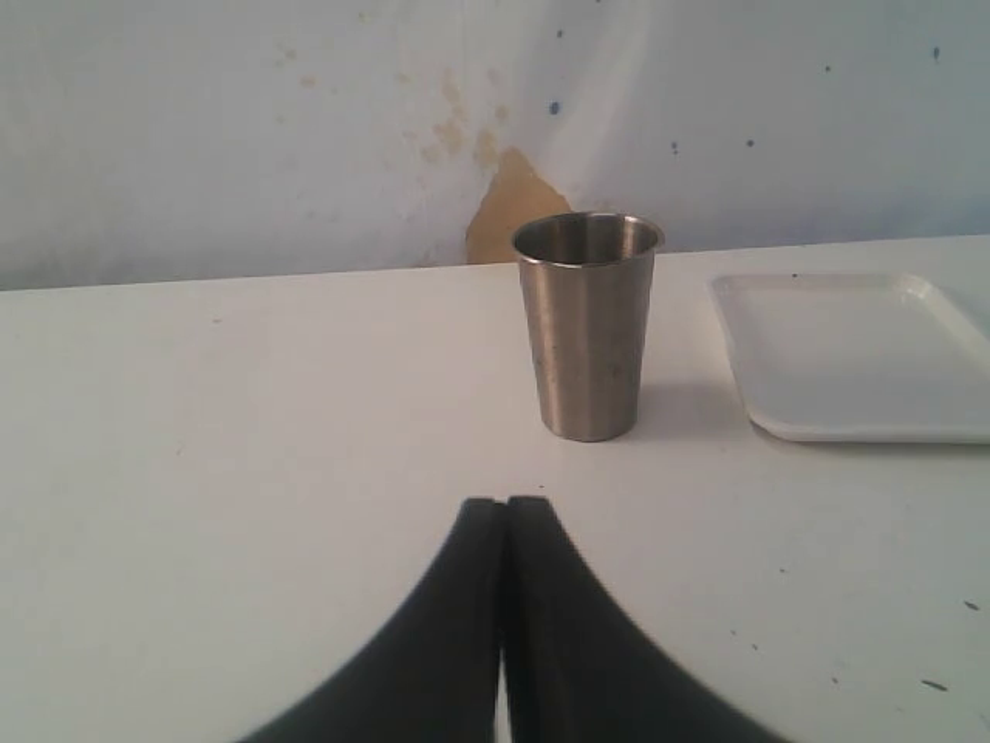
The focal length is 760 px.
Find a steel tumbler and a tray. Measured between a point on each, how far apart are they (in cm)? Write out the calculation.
Steel tumbler: at (587, 325), depth ≈ 42.3 cm
Tray: at (842, 359), depth ≈ 53.9 cm
Offset in the image plane ≈ 19.5 cm
Depth offset = 53.9 − 42.3 = 11.6 cm
Distance = √(offset in the image plane² + depth offset²) = √(19.5² + 11.6²) = 22.7 cm
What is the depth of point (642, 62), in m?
0.694
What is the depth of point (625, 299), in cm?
41.9
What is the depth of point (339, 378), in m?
0.559
